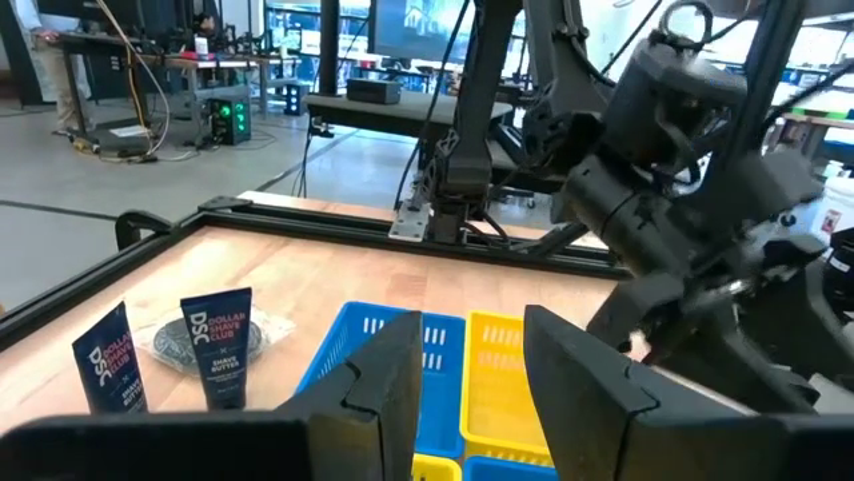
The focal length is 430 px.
Along the gripper's pointing direction, how far is the fingertip plane from the dark navy tube at (104, 354)? ~12.3 centimeters.
Does the dark navy tube at (104, 354) appear on the left or right relative to the tool tip? Left.
Tell me the up/down offset of the dark navy tube at (104, 354) relative to the end effector's line of sight in the wrist image. Down 9.5 centimeters.
